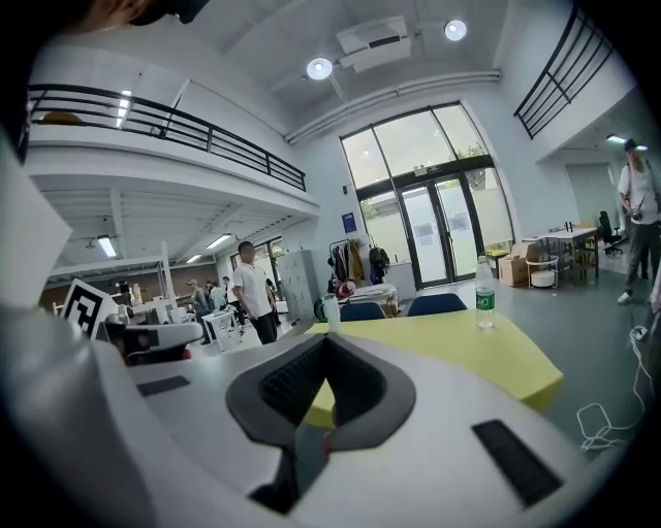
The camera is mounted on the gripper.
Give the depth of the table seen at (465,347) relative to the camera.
45.9 cm
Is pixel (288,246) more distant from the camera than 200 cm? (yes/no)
Yes
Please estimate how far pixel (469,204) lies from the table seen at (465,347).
366.8 cm
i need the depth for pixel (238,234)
455.3 cm
